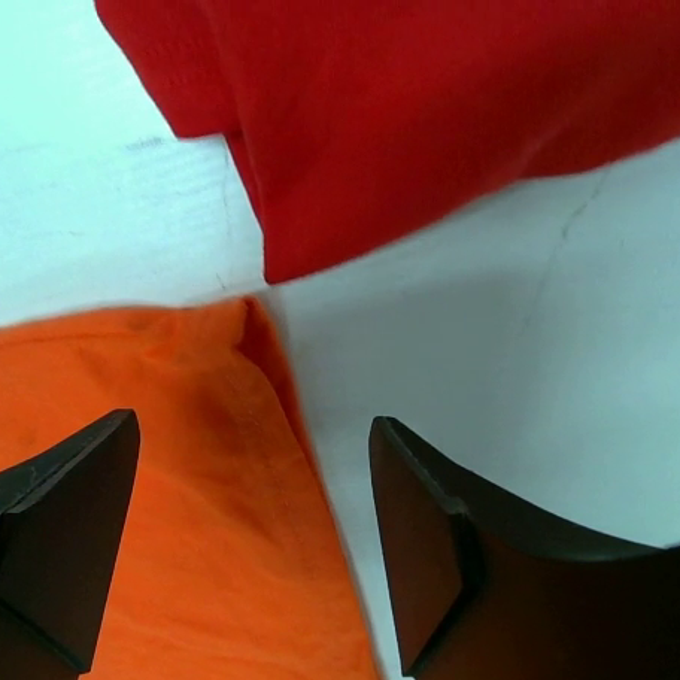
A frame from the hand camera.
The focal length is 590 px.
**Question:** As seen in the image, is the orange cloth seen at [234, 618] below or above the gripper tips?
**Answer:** below

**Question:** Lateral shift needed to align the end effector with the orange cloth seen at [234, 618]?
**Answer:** 0.9 cm to the left

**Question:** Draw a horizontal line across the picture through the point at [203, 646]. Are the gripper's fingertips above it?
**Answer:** yes

